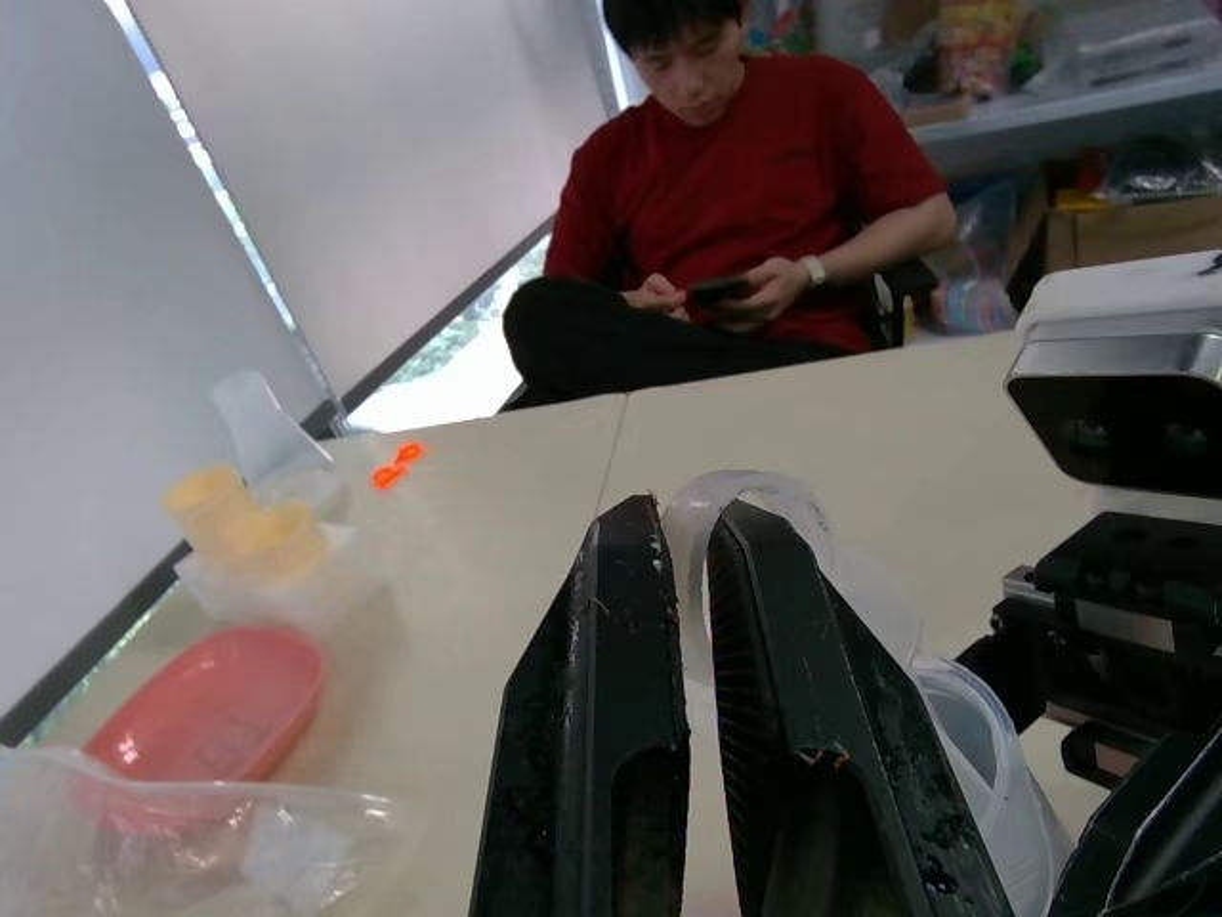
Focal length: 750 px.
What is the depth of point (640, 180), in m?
1.164
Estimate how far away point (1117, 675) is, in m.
0.149
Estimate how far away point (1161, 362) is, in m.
0.127
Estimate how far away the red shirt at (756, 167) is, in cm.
112.9
